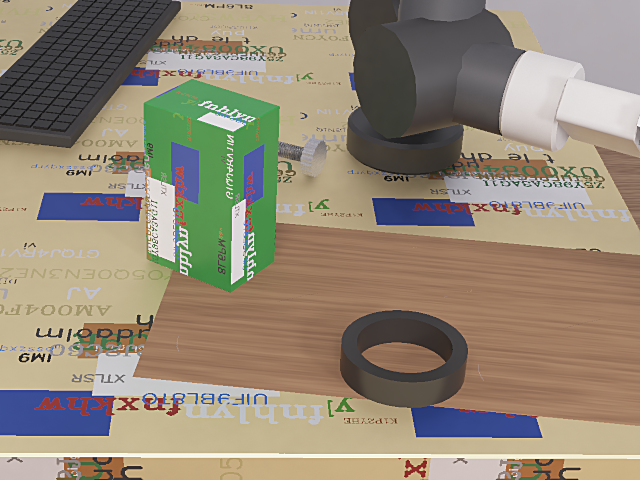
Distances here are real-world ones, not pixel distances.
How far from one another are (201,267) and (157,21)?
606 mm

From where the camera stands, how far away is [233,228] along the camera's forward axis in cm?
109.1

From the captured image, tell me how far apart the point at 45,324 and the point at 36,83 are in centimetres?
46.3

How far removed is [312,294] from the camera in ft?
3.696

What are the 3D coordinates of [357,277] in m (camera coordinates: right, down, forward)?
(0.033, 0.033, 1.154)

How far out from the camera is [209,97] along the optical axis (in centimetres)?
110.2

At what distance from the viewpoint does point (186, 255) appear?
3.716 feet

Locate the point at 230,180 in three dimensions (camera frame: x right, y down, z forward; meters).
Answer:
(-0.074, -0.049, 1.068)

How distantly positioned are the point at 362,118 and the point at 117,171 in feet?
0.861

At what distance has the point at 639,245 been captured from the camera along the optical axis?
1.230m

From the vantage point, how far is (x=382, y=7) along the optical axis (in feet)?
4.152

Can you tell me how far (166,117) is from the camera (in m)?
1.079

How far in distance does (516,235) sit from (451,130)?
167 mm

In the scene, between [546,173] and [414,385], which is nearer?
[414,385]

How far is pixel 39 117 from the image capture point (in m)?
1.380

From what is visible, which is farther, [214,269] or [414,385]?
[214,269]

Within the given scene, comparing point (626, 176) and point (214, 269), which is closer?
point (214, 269)
